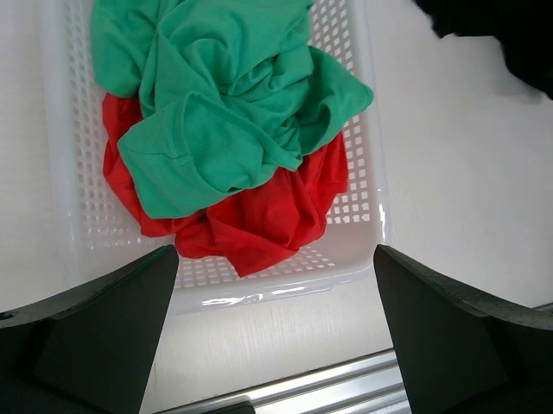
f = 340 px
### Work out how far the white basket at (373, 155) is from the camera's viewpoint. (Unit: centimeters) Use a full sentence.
As far as I can tell, the white basket at (373, 155) is 30.3cm from the camera.

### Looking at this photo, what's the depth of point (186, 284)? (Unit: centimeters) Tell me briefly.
Point (186, 284) appears at a camera distance of 27.0cm.

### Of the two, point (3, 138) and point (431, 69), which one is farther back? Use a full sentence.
Out of point (3, 138) and point (431, 69), the one further from the camera is point (431, 69).

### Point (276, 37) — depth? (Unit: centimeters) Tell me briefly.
Point (276, 37) sits 25.6cm from the camera.

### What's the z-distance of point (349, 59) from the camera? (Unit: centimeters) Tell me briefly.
The image puts point (349, 59) at a depth of 31.4cm.

